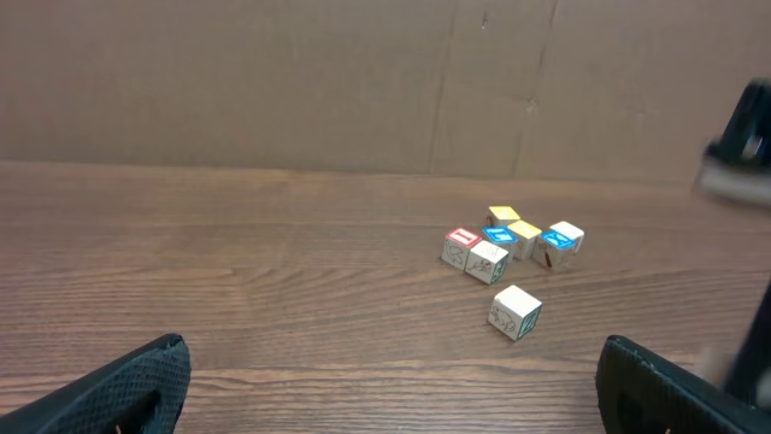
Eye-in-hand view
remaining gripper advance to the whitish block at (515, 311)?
roughly 18.9 cm
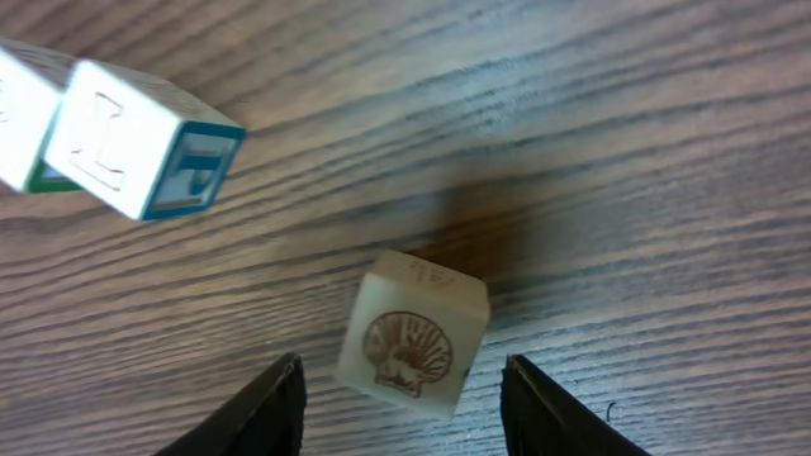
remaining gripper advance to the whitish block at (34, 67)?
roughly 4.0 cm
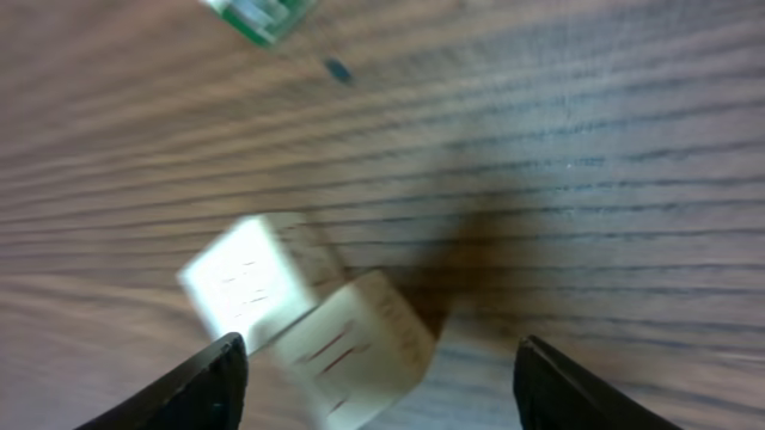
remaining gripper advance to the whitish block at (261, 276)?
roughly 1.9 cm
